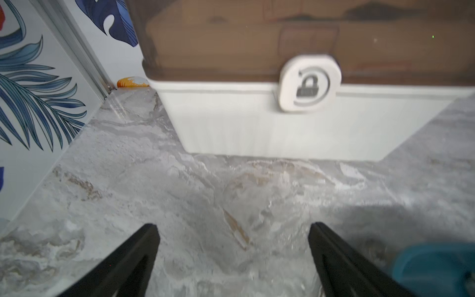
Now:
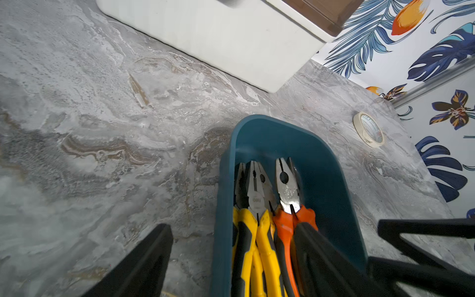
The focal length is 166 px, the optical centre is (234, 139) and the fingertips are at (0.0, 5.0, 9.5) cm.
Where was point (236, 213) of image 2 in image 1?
out of view
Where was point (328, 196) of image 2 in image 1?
out of view
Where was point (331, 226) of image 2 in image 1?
out of view
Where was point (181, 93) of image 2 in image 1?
[274, 210]
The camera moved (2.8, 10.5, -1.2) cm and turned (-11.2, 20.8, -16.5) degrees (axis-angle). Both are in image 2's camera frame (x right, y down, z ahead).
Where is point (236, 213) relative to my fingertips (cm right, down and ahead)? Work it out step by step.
Match in image 1: out of view, so can't triangulate
Depth by eye: about 18.0 cm
Right of the camera: about 0.3 cm
Down from the camera: about 7.5 cm
From the fingertips = (right, down, depth) - fingertips = (0.3, 7.5, 18.0) - (0.0, 5.0, 9.5) = (0.3, 2.5, 8.5) cm
If I closed now, would that point be between the fingertips? no
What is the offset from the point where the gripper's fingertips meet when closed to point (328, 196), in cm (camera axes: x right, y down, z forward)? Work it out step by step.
Match in image 1: out of view, so can't triangulate
Depth by eye: about 21.8 cm
Right of the camera: about 12.4 cm
Down from the camera: about 7.0 cm
From the fingertips = (right, down, depth) - fingertips = (12.4, 7.0, 21.8) - (0.0, 5.0, 9.5) = (12.4, 2.0, 12.3) cm
If I closed now, would that point be between the fingertips? no
